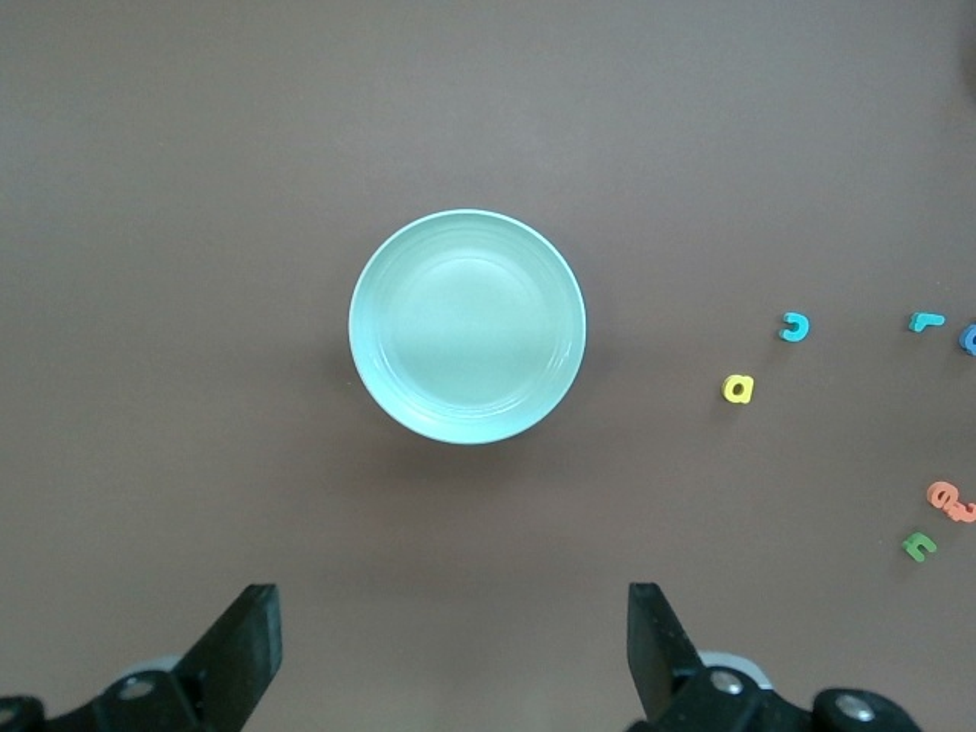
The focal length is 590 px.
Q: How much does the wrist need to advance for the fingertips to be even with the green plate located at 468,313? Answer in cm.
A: 35.2 centimetres.
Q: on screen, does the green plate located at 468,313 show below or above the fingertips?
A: Above.
